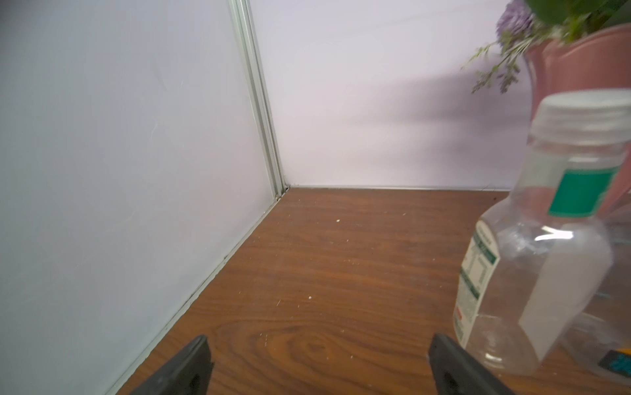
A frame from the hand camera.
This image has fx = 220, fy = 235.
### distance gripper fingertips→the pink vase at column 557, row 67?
Approximately 28 centimetres.

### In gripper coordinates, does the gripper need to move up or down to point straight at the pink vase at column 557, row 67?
Up.

